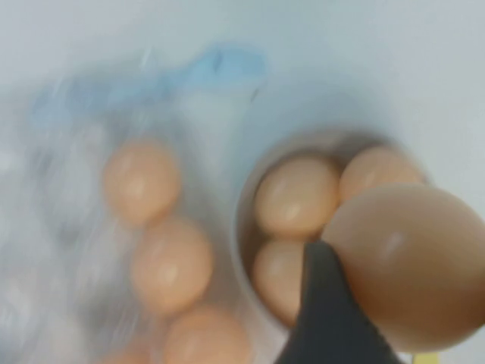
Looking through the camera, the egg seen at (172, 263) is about 22.9 centimeters away.
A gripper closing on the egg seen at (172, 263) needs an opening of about 4.6 centimeters.
